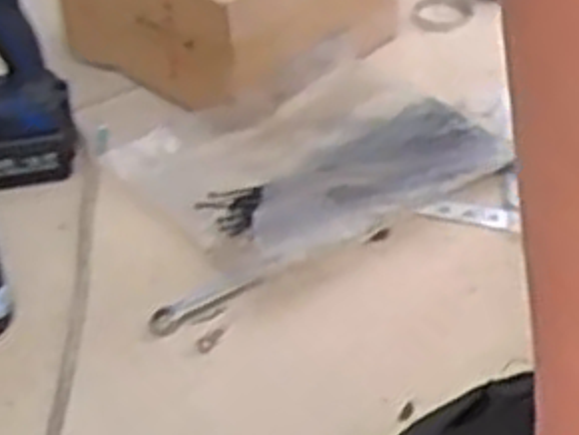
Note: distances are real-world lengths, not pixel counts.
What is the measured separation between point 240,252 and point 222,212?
0.160 ft

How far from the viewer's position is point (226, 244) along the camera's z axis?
3.091 ft

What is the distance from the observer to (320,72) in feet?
3.661

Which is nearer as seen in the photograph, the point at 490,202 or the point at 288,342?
the point at 288,342

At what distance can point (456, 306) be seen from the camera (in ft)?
2.953

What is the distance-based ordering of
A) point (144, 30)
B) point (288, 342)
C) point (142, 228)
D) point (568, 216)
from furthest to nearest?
point (144, 30) > point (142, 228) > point (288, 342) > point (568, 216)

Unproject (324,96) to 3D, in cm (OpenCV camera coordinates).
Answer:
(3.3, -11.4, 112.3)

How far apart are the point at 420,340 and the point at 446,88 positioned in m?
0.370

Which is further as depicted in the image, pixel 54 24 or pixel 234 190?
pixel 54 24

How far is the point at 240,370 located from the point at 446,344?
0.489ft

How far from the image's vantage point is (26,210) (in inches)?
38.85

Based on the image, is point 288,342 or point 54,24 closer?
point 288,342

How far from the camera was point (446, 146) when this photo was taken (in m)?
0.988

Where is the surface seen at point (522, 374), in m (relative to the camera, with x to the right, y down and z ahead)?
(0.149, 0.100, 0.772)

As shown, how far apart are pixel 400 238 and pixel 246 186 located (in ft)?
0.452

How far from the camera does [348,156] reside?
1.000 metres

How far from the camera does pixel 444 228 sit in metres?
0.956

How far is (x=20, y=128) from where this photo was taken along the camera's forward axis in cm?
100.6

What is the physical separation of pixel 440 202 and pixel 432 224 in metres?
0.020

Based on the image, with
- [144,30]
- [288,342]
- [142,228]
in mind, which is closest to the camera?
[288,342]

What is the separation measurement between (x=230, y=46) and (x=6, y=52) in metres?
0.198

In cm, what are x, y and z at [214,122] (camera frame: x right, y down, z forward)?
(-6.6, -8.4, 104.7)

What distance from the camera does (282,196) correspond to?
3.134ft
